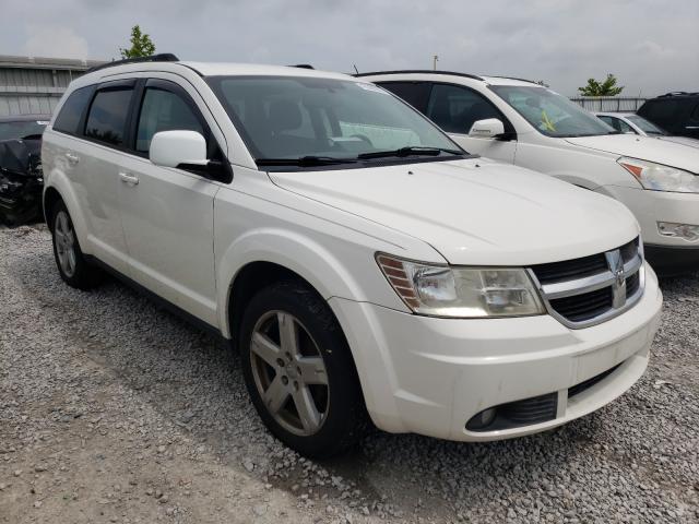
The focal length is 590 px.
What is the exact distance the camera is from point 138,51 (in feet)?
84.4

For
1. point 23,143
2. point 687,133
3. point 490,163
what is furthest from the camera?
point 687,133

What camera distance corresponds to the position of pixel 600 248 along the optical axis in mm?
2301

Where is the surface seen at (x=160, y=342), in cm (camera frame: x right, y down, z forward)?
(-124, 53, 384)

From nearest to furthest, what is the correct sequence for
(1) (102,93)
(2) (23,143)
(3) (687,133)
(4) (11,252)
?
(1) (102,93) < (4) (11,252) < (2) (23,143) < (3) (687,133)

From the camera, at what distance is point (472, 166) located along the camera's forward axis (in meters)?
3.19

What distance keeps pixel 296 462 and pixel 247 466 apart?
0.70ft

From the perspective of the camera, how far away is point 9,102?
540 inches

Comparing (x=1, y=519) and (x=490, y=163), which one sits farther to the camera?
(x=490, y=163)

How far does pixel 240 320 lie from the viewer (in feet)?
9.34

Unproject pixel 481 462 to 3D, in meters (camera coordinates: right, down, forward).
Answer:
(0.58, 0.88, 2.57)

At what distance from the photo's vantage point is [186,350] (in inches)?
146

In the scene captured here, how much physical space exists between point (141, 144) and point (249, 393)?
1704 millimetres

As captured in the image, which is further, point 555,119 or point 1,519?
point 555,119

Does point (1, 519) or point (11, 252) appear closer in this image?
point (1, 519)

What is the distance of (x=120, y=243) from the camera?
3779 millimetres

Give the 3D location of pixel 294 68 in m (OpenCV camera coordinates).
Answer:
(-0.35, -1.23, 3.72)

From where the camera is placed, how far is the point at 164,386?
10.7ft

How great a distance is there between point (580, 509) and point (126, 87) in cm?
353

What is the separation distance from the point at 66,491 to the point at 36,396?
94 cm

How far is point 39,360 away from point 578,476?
3077mm

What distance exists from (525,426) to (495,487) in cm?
44

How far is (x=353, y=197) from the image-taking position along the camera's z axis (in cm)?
240
